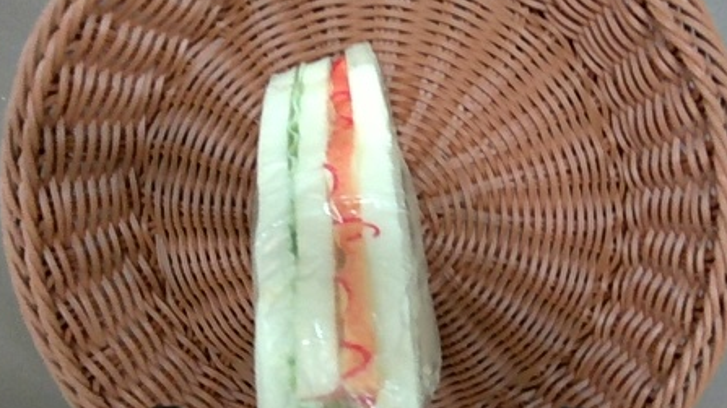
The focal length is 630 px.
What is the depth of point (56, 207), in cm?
25.5
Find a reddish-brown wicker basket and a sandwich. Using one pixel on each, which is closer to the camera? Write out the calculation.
Reddish-brown wicker basket: pixel (581, 226), depth ≈ 28.0 cm
Sandwich: pixel (340, 259), depth ≈ 20.2 cm
Compare the depths: 20.2 < 28.0
Closer to the camera: sandwich
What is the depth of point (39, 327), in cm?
25.7
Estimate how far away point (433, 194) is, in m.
0.28
